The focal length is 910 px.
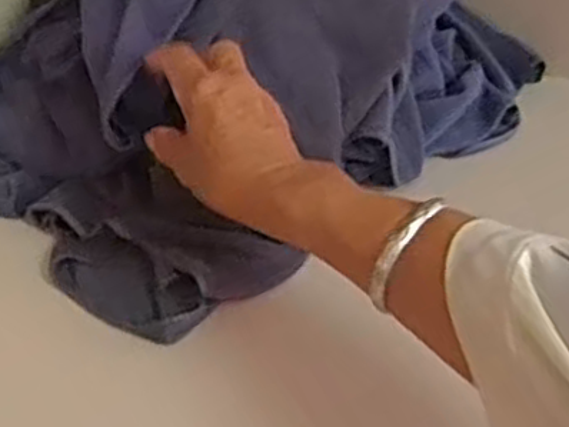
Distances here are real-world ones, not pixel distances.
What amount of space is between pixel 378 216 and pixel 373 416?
0.392 feet

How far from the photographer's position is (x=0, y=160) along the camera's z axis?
665 millimetres

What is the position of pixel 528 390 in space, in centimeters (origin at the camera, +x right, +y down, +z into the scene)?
(9.2, 6.7, 36.0)

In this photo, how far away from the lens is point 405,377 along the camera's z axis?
1.609 ft

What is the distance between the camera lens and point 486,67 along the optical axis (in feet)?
2.399

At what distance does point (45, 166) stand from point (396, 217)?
31.7 centimetres

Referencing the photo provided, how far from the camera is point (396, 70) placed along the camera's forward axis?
628 millimetres

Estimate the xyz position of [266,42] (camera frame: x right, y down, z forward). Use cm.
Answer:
(-1.2, -11.3, 59.4)

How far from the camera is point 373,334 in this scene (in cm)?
51.3

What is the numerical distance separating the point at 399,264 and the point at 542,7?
19.30 inches

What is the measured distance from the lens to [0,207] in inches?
25.25

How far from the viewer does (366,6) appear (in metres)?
0.603

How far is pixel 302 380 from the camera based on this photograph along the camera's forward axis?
51.7 centimetres

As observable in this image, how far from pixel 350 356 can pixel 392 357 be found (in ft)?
0.083

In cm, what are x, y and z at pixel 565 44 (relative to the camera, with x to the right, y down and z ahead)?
(24.9, -15.1, 82.0)

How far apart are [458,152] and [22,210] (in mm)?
325

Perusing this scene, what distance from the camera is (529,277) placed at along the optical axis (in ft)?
1.194

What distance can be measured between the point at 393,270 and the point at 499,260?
0.059 m
